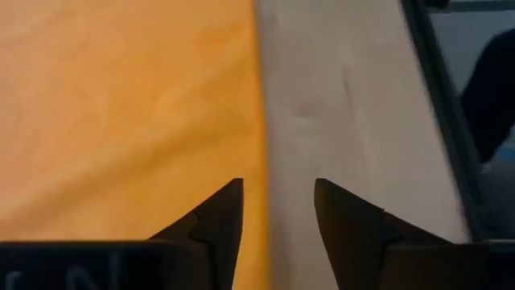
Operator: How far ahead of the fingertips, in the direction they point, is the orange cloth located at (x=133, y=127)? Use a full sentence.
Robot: The gripper's remaining advance to be level with the orange cloth is 8.3 cm.
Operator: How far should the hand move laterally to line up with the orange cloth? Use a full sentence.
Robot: The left/right displacement of the orange cloth relative to the tool tip is 10.1 cm to the left.
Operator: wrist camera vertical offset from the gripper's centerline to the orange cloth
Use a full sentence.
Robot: Looking through the wrist camera, the vertical separation between the gripper's forward line and the orange cloth is 0.6 cm up.
